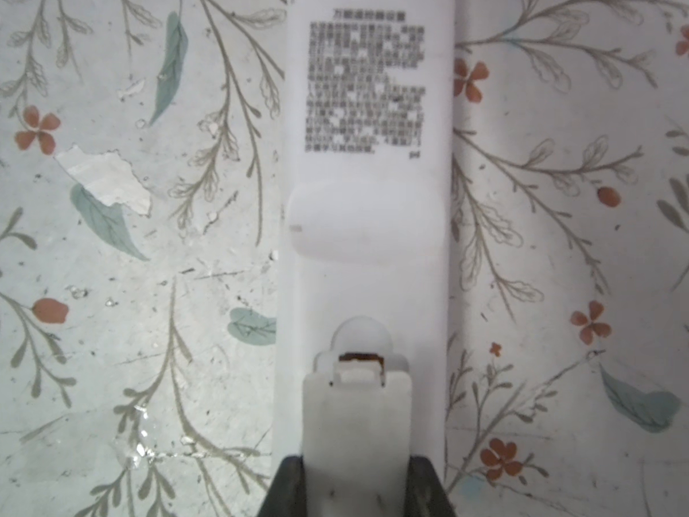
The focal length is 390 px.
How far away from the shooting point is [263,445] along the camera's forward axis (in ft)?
0.40

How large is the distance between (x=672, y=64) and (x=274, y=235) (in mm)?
141

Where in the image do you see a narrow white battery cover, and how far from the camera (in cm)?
(356, 420), 9.0 cm

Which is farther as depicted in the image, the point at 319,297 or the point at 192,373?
the point at 192,373

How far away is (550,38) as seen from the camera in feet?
0.41

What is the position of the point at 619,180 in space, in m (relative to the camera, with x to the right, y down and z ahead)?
(0.090, -0.024, 0.122)

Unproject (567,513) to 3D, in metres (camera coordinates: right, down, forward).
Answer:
(0.070, 0.075, 0.119)

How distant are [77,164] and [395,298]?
109 millimetres

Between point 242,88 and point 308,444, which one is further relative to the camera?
point 242,88

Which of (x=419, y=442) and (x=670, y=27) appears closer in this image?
(x=419, y=442)

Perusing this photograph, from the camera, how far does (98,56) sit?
12.8 cm

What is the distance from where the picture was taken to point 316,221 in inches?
4.11

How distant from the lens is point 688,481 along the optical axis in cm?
11.8

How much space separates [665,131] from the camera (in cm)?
12.3

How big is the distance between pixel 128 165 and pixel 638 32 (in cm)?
17.2

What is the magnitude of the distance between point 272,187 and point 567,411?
4.54 inches

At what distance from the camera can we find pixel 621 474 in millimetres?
119

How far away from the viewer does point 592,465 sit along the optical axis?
11.9 cm
